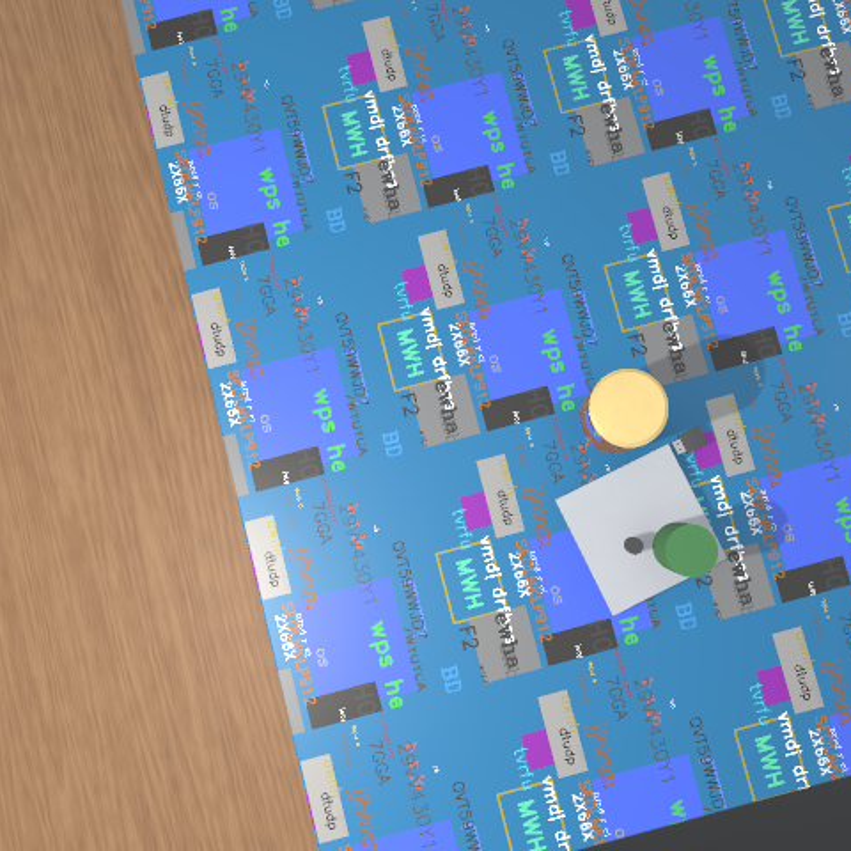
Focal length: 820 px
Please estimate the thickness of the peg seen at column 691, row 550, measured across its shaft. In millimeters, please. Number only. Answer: 50
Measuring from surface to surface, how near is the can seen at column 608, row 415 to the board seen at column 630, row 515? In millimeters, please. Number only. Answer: 11
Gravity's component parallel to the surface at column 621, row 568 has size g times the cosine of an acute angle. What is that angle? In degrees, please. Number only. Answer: 90
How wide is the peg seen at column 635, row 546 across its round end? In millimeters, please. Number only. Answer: 17
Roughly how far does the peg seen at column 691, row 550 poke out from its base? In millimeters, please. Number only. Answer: 67
